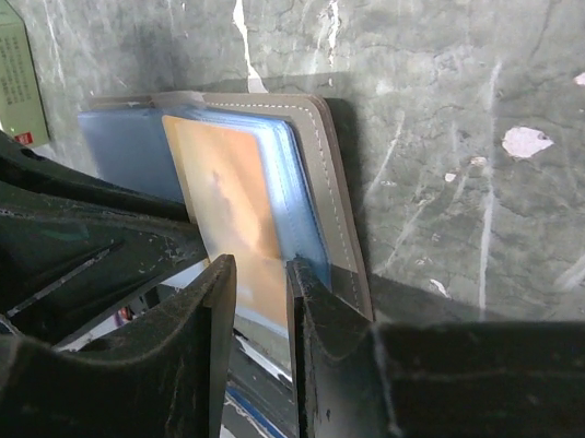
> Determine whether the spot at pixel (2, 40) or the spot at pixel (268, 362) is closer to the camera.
spot at pixel (268, 362)
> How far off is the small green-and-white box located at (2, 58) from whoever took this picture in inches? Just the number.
11.2
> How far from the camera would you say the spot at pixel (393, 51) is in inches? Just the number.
3.8
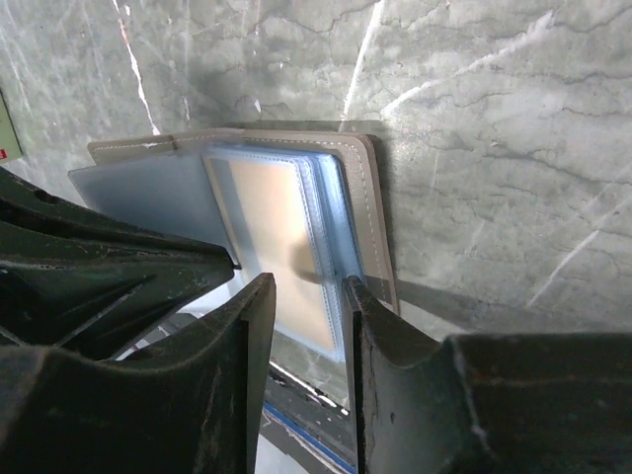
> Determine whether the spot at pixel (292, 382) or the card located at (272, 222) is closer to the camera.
card located at (272, 222)
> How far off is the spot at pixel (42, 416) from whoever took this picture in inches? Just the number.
1.4
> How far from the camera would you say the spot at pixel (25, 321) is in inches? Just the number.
5.6
